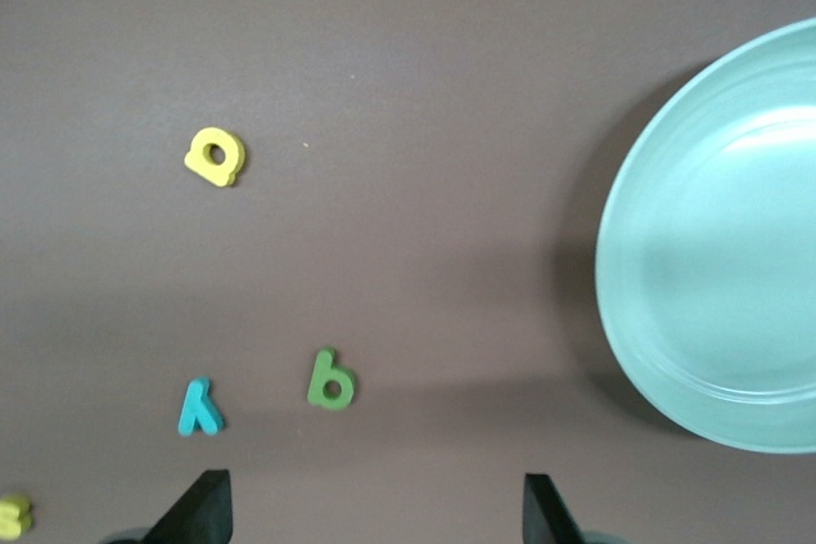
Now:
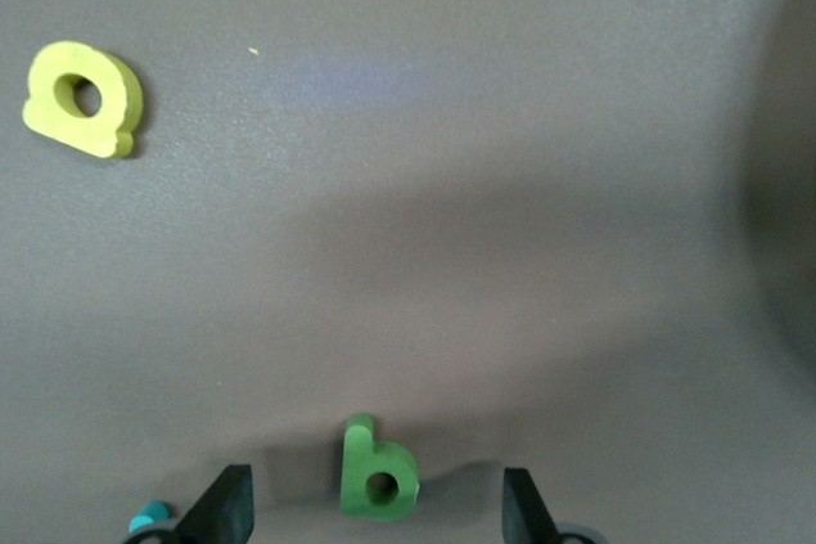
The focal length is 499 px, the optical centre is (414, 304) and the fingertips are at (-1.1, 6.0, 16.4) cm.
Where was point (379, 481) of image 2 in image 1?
[332, 385]
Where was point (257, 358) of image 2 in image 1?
[277, 305]
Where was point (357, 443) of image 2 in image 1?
[323, 361]
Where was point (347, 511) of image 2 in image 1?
[311, 402]
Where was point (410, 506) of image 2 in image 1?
[347, 402]
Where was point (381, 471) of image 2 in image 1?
[333, 380]
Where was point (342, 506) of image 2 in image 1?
[308, 398]
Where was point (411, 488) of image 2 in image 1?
[349, 392]
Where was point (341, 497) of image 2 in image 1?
[308, 393]
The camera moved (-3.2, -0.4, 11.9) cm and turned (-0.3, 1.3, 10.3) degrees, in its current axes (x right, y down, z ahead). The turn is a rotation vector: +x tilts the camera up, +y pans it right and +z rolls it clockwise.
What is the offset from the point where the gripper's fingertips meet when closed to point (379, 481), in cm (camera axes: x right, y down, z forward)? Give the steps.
Same point in image 1: (332, 385)
Lens distortion: small
Without the rotation = (332, 385) rotated by (0.3, -1.3, -10.3) degrees = (336, 397)
Parallax in y = 397 - 481 = -84 px
Pixels from centre = 397 - 304 = 93 px
Depth = (focal length * move down - pixels from centre * move ahead) / parallax = (499 * (-0.4) - 93 * 11.9) / (-84) = (-199.6 - 1106.7) / (-84) = -1306.3 / (-84) = 15.6 cm
Right of the camera = (x - centre x) * depth / focal length = (379 - 414) * 15.6 / 499 = -1.1 cm
Down from the camera = (y - centre y) * depth / focal length = (481 - 304) * 15.6 / 499 = 5.5 cm
Offset = (right, down, depth) - fingertips = (-1.1, 5.5, 15.6) - (-1.1, 6.0, 16.4) = (0.0, -0.5, -0.8) cm
Would closing now pinch that exact spot? yes
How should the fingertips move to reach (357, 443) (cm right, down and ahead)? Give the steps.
Same point in image 1: (323, 361)
Lens distortion: small
Without the rotation = (323, 361) rotated by (0.3, -1.3, -10.3) degrees = (323, 375)
Parallax in y = 375 - 443 = -68 px
Pixels from centre = 375 - 304 = 71 px
Depth = (focal length * move down - pixels from centre * move ahead) / parallax = (499 * (-0.4) - 71 * 11.9) / (-68) = (-199.6 - 844.9) / (-68) = -1044.5 / (-68) = 15.4 cm
Right of the camera = (x - centre x) * depth / focal length = (357 - 414) * 15.4 / 499 = -1.8 cm
Down from the camera = (y - centre y) * depth / focal length = (443 - 304) * 15.4 / 499 = 4.3 cm
Offset = (right, down, depth) - fingertips = (-1.8, 4.3, 15.4) - (-1.1, 6.0, 16.4) = (-0.7, -1.7, -1.0) cm
Would closing now pinch that exact spot? no
